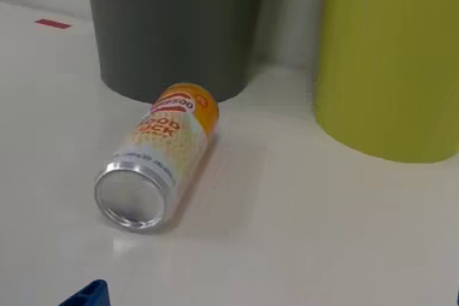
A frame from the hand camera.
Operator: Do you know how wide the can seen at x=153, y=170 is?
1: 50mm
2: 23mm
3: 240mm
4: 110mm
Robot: 1
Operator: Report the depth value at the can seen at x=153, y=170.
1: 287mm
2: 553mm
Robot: 1
